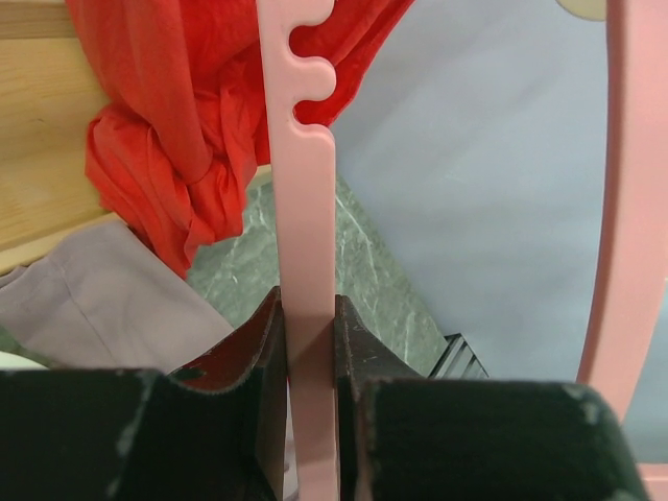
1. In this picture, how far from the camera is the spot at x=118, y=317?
Its depth is about 34.2 centimetres.
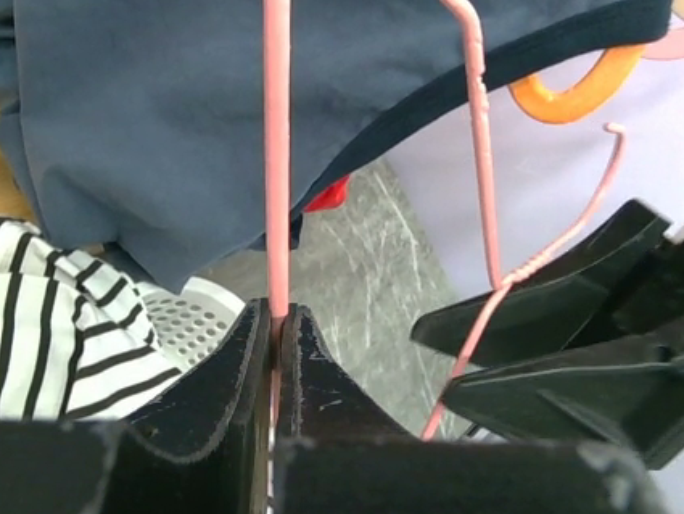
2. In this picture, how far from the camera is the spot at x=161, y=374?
Its depth is about 36.8 centimetres.
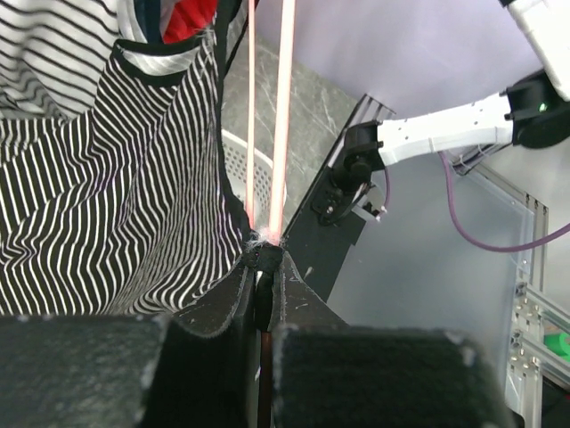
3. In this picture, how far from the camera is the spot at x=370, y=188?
Its depth is about 73.2 centimetres.
